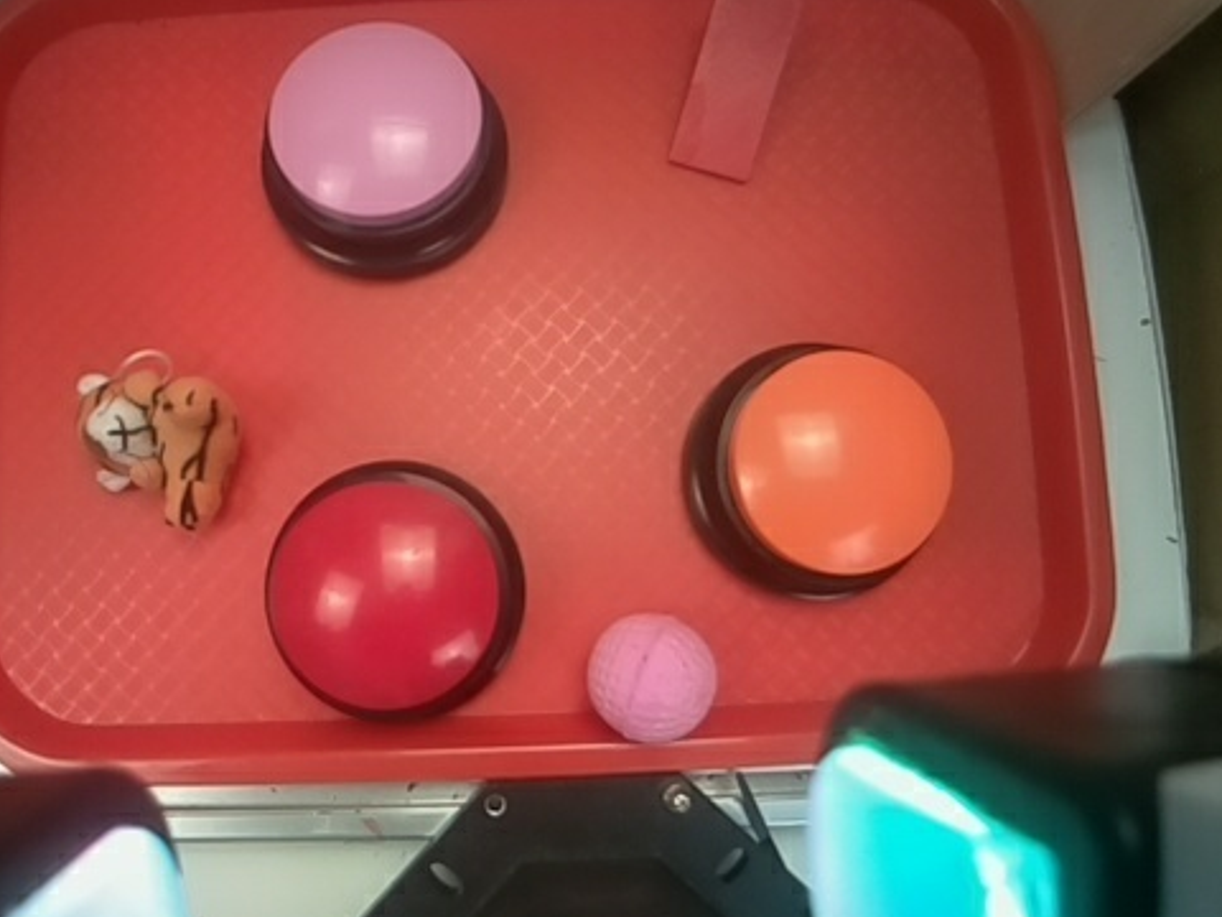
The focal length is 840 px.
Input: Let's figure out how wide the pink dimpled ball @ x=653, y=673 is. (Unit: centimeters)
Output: Probably around 4.1 cm.
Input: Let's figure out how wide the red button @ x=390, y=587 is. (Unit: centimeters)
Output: Probably around 8.2 cm.
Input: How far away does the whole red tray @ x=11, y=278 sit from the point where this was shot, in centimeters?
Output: 30.4 cm.
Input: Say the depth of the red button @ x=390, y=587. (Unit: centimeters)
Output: Estimated at 25.5 cm.
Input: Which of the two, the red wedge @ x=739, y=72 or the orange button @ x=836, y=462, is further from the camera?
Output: The red wedge is more distant.
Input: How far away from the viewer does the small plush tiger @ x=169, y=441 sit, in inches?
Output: 10.6 in from the camera.
